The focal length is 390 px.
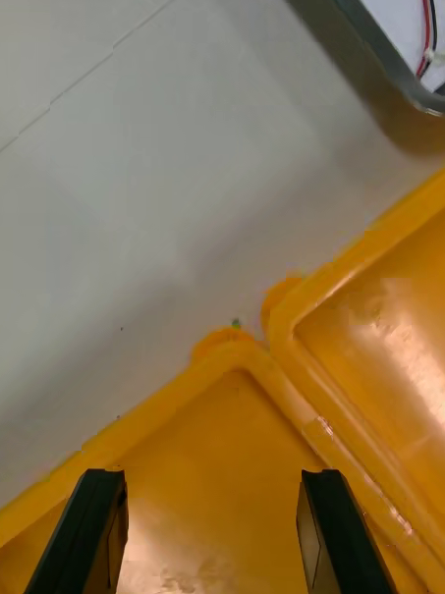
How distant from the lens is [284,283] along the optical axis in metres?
0.271

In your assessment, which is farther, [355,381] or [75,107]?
[355,381]

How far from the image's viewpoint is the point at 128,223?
26.0 centimetres

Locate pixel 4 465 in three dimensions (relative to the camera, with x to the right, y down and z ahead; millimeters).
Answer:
(-163, 127, 285)

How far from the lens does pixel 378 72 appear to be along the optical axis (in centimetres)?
25.6

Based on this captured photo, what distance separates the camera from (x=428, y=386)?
294 mm

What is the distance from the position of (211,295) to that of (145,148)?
10.7cm

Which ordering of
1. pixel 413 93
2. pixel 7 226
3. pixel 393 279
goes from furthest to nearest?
pixel 393 279, pixel 7 226, pixel 413 93

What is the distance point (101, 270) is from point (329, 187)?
16.6 cm

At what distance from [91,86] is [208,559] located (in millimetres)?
357

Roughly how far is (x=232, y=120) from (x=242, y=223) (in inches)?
2.65

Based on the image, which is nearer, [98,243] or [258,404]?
[98,243]

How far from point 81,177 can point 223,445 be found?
21.7cm

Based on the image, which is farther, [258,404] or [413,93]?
[258,404]

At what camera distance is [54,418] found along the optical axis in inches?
11.01

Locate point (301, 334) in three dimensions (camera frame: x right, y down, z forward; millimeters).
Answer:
(57, 27, 282)

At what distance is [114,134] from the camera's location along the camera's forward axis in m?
0.251

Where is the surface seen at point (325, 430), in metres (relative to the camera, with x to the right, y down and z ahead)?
(0.059, 0.077, 0.223)

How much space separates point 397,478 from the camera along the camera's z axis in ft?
0.790

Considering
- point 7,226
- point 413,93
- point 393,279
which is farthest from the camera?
point 393,279

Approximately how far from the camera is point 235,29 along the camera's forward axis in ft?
0.807

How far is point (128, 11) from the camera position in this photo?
0.783ft

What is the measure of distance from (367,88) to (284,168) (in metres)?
0.076
